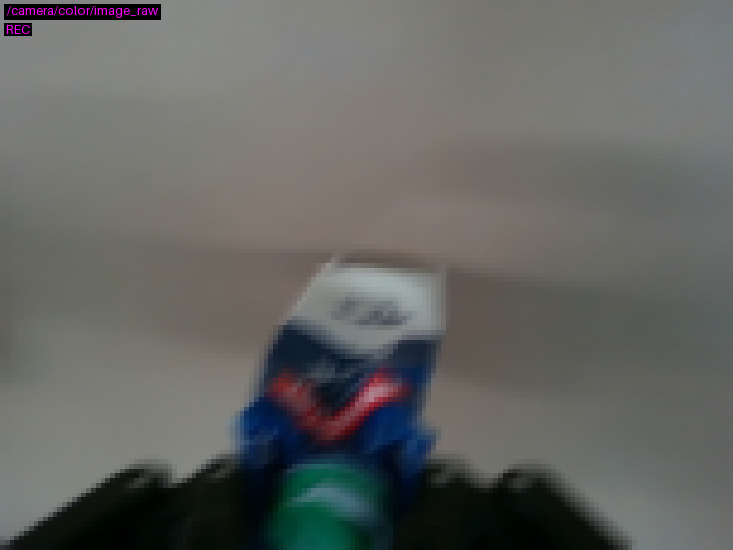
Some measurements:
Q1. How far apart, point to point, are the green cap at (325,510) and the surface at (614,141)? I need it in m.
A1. 0.259 metres.

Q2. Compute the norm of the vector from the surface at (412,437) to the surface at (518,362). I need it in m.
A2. 0.240 metres.

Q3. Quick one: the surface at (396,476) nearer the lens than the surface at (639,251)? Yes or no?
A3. Yes.

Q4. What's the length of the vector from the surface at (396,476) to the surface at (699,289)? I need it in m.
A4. 0.281 metres.

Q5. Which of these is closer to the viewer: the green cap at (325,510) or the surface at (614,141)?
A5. The green cap at (325,510).

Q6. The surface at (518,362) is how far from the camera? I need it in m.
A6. 0.327 metres.

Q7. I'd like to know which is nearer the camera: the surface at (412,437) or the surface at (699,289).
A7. The surface at (412,437).

